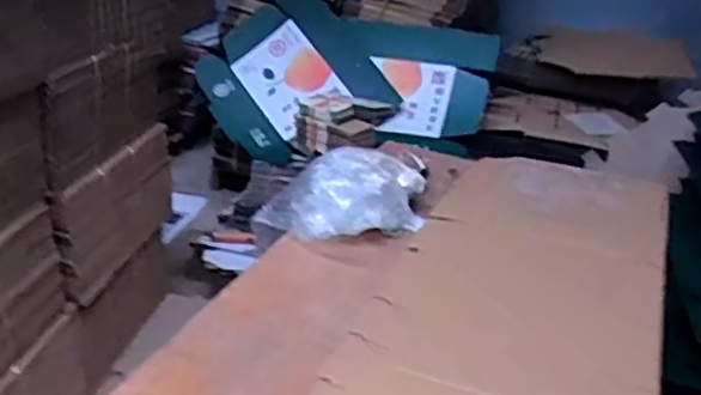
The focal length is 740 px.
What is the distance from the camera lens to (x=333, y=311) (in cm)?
119.9

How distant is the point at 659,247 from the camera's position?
4.317 feet

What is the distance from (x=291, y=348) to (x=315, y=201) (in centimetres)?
32.2

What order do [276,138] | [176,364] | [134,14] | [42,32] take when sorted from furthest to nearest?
[276,138], [134,14], [42,32], [176,364]

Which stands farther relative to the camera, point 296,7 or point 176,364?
point 296,7

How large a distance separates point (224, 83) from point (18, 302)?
131.6 cm

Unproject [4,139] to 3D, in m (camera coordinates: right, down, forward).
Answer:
(-0.655, -0.110, 1.402)

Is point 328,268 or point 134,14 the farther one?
point 134,14

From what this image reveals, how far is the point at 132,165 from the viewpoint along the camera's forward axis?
1.903 m

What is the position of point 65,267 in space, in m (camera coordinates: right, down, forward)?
(-0.651, 0.160, 1.692)

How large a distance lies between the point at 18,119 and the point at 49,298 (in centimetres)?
43.7

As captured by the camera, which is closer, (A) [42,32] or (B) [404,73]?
(A) [42,32]

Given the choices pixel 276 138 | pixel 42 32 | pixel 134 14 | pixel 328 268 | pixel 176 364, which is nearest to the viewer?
pixel 176 364

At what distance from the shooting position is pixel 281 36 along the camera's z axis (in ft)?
8.982

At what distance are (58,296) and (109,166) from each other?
328mm

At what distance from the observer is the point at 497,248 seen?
1483mm

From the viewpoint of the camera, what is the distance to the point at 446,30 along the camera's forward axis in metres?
2.507

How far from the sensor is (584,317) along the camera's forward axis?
143.7cm

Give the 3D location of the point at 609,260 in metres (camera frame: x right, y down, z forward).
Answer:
(0.473, 0.115, 1.354)

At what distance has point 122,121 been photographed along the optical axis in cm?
180.3

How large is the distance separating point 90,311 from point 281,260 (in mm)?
710

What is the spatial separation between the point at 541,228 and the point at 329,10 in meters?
1.502

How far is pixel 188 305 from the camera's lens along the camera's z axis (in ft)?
7.190
